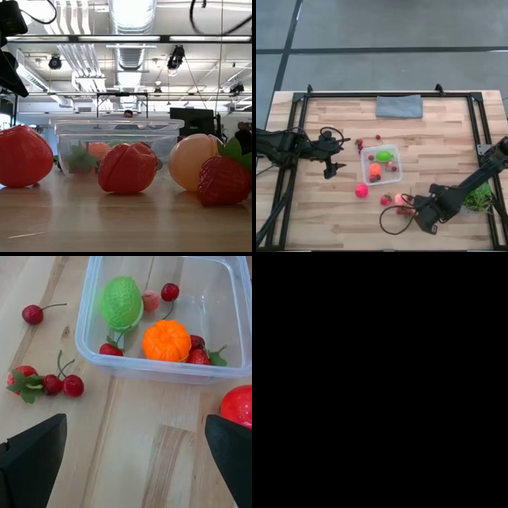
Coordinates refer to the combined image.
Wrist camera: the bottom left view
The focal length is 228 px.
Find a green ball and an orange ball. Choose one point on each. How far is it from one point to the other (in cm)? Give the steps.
Green ball: at (121, 301), depth ≈ 24.0 cm
Orange ball: at (165, 340), depth ≈ 23.5 cm
Offset in the image plane ≈ 6.2 cm
Depth offset = 24.0 − 23.5 = 0.5 cm
Total distance = √(offset in the image plane² + depth offset²) = √(6.2² + 0.5²) = 6.2 cm
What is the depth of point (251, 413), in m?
0.20
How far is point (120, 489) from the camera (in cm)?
21.7
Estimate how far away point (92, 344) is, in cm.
27.4
